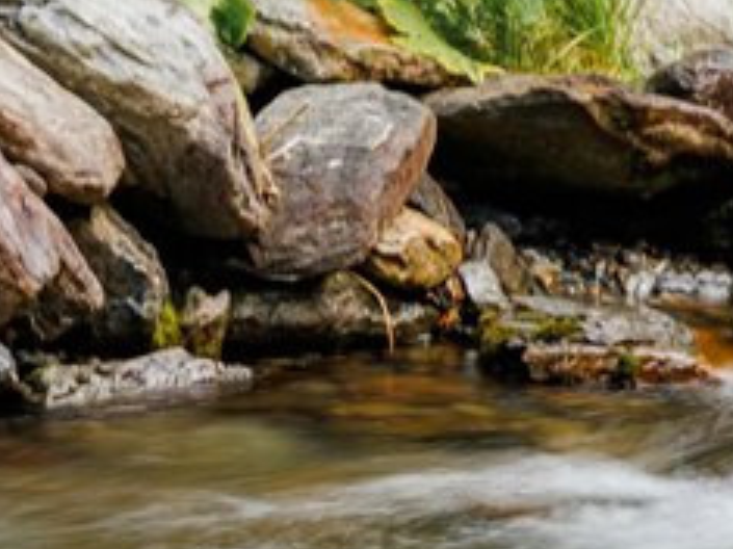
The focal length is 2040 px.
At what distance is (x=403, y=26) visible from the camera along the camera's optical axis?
20.0ft

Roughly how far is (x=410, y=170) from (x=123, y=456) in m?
1.39

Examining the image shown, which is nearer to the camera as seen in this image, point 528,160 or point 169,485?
point 169,485

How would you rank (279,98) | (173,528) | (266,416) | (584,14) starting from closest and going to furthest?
(173,528)
(266,416)
(279,98)
(584,14)

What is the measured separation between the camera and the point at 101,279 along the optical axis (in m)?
4.93

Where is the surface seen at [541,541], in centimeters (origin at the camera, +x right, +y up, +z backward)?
(33, -51, -388)

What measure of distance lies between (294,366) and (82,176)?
76cm

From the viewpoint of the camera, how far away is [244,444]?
4495mm

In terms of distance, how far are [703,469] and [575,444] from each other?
0.31 m

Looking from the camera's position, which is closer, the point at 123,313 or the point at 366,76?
the point at 123,313

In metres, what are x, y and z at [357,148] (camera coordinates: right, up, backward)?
(-0.02, 0.33, -5.31)

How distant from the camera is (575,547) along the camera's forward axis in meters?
3.83

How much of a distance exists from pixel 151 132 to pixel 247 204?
29 cm

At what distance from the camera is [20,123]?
188 inches

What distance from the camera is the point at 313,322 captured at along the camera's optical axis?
5282 millimetres

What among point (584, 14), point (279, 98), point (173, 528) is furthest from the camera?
point (584, 14)

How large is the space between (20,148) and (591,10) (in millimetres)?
2512

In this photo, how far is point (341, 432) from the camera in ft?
15.2

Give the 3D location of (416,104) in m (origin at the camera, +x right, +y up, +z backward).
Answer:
(0.14, 0.46, -5.53)

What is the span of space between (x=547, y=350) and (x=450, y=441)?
648mm

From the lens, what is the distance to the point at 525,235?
6.11 m

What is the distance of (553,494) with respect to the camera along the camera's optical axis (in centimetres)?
417
